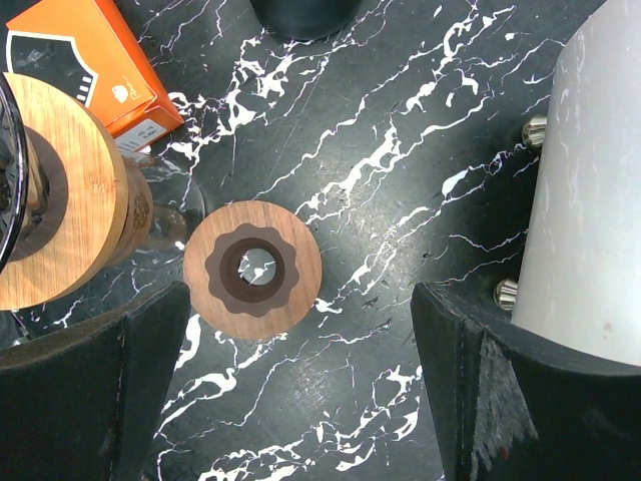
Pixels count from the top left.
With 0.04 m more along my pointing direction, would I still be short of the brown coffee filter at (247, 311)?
Yep.

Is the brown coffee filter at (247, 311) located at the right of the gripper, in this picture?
Nope.

